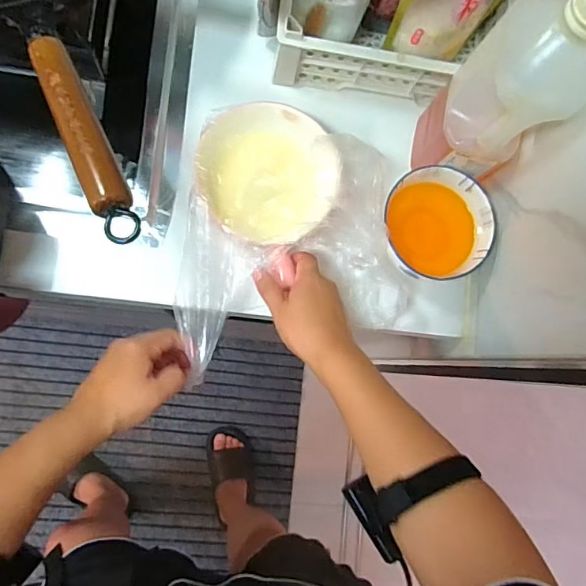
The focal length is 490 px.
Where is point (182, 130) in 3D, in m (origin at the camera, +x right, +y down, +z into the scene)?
(-0.128, -0.185, 0.566)

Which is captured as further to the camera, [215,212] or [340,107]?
[340,107]

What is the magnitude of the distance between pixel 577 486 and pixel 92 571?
1.47m

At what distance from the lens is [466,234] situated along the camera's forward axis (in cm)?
56.3

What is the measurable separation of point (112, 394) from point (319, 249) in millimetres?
272

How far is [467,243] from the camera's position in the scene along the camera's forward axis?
1.836ft

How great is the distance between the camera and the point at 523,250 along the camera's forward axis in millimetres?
494

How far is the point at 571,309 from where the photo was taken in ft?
1.36

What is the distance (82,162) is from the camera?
0.36 meters

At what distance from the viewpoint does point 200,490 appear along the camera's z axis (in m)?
1.26

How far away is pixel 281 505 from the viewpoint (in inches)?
50.55

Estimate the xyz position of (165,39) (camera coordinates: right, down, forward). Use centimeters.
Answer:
(-14.7, -28.9, 56.8)

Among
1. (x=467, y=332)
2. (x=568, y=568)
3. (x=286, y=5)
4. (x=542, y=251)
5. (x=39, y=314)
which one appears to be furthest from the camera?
(x=568, y=568)

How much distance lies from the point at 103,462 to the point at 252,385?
16.91 inches

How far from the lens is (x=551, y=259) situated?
45.1cm

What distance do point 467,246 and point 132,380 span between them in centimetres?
38.9

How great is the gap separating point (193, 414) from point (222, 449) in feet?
0.42

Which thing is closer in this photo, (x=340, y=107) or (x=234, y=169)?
(x=234, y=169)

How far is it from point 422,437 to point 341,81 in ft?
1.39

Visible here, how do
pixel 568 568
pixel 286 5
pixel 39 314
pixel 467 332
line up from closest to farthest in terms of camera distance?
pixel 286 5 < pixel 467 332 < pixel 39 314 < pixel 568 568

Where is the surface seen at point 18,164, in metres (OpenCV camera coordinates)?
(-0.300, -0.139, 0.533)

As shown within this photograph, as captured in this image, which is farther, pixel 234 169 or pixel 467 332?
pixel 467 332

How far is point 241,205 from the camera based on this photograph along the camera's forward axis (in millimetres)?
499
